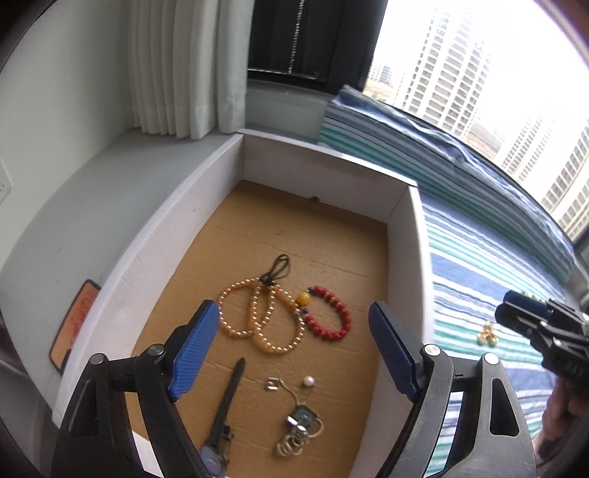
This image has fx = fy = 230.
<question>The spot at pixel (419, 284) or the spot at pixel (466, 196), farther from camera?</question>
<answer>spot at pixel (466, 196)</answer>
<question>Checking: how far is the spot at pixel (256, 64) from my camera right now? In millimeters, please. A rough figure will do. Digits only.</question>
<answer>511</answer>
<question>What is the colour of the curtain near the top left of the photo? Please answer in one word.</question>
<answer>White</answer>
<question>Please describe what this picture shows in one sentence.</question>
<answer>A black gripper with blue pads is positioned over an open box holding beaded jewellery, a watch and a bunch of keys, with tall buildings visible outside a window.</answer>
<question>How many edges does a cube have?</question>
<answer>Twelve edges</answer>
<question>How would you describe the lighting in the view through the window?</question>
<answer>Very bright and overexposed</answer>
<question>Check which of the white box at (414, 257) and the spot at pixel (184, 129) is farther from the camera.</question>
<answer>spot at pixel (184, 129)</answer>
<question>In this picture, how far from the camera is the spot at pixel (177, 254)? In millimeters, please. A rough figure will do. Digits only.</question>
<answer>278</answer>
